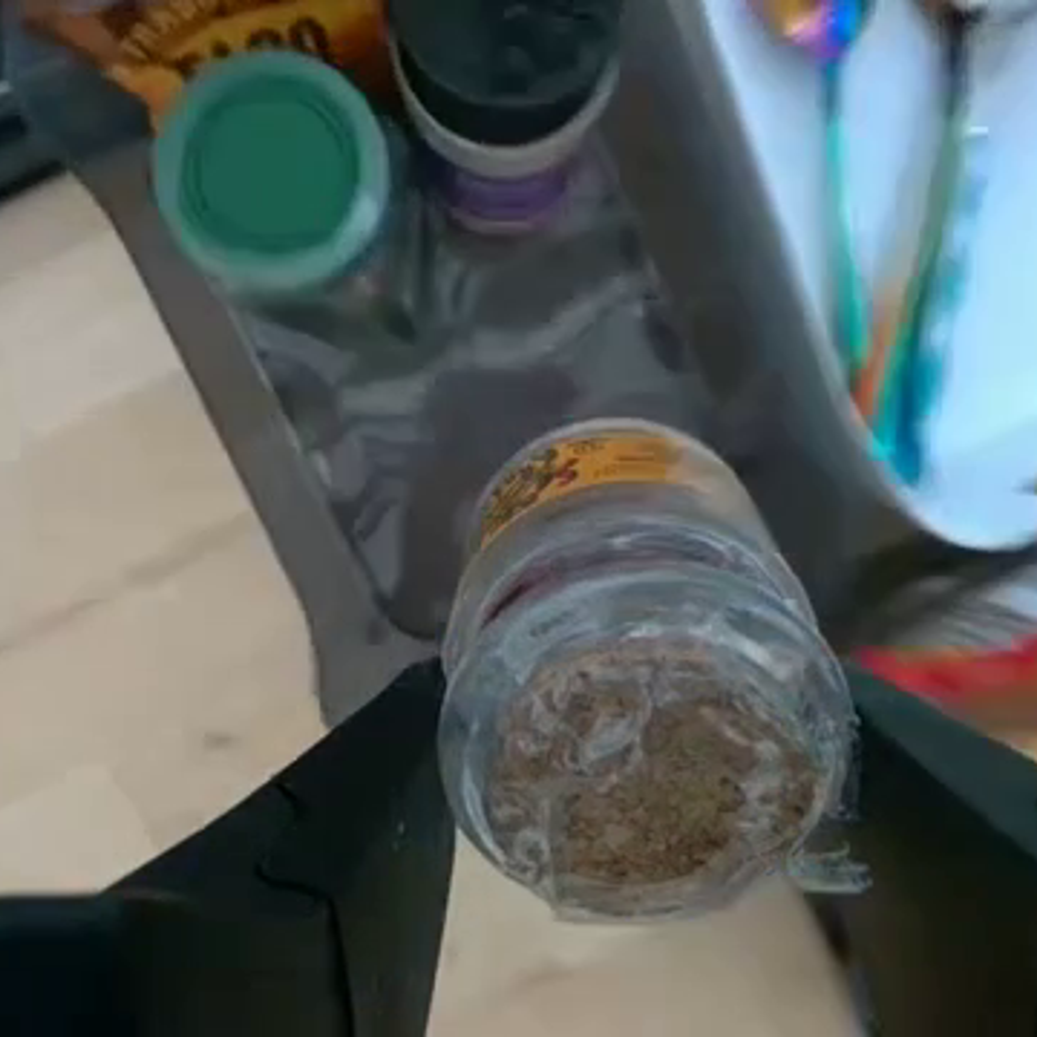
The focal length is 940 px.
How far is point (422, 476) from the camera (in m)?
0.295
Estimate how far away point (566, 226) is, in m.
0.286
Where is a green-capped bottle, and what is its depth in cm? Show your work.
Position in the image: (269, 174)
Edge pixels: (187, 87), (365, 264)
Size in pixels = √((365 − 187)² + (264 − 87)²) = 251 px
Physical size ≈ 4.6 cm
Depth = focal length × physical size / size in pixels = 940 × 4.6 / 251 = 17.2 cm
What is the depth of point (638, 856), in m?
0.082
